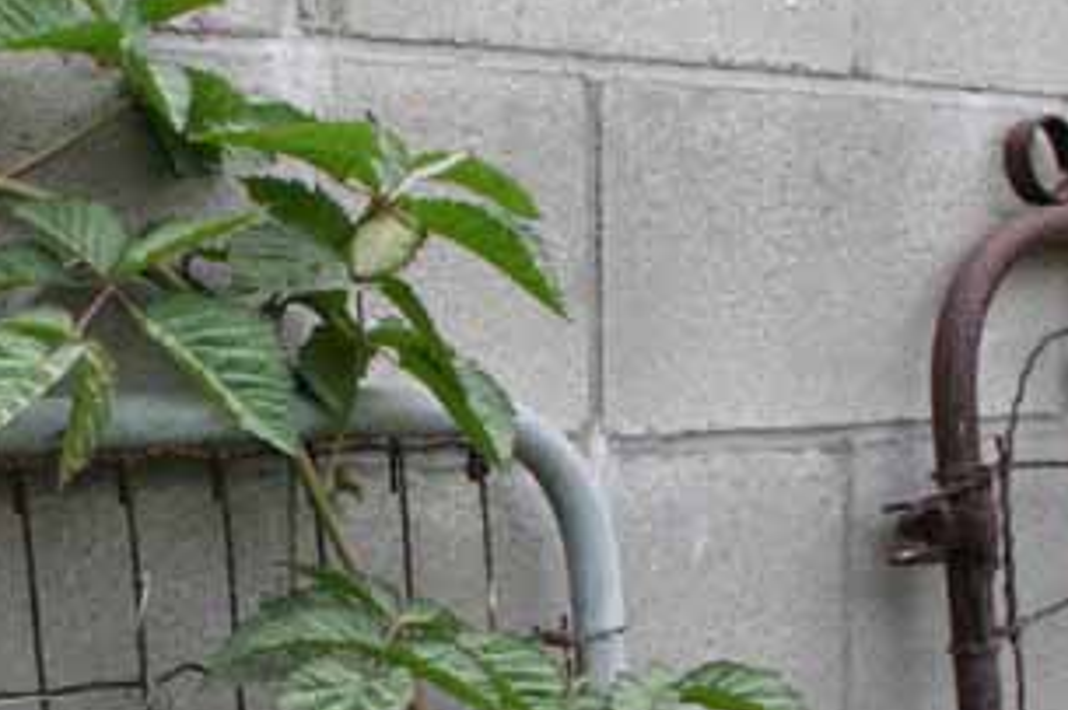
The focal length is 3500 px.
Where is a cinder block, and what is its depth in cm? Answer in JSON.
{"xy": [796, 253], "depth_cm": 205.5}
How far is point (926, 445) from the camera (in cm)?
214.1
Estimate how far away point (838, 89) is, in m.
2.073
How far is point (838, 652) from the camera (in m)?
2.101
